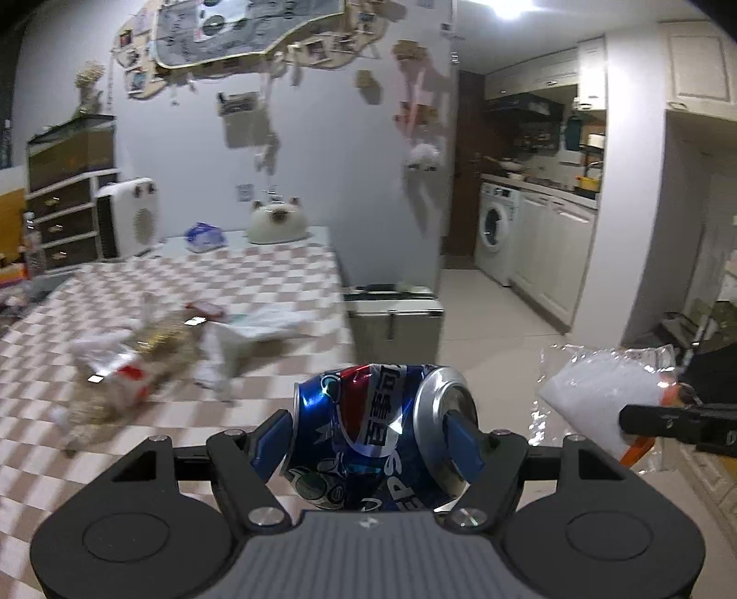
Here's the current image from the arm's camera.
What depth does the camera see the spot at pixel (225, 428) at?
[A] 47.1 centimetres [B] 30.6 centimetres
[B]
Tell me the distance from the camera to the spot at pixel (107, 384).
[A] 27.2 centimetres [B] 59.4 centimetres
[A]
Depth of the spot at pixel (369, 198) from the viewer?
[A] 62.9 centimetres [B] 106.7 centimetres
[B]
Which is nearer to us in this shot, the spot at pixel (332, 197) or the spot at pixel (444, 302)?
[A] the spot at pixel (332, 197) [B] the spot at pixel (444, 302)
[A]
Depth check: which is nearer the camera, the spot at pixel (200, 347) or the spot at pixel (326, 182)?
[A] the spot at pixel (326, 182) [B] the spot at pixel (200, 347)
[B]
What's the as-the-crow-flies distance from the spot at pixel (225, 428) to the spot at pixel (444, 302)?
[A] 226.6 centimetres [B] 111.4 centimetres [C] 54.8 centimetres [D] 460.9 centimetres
[A]
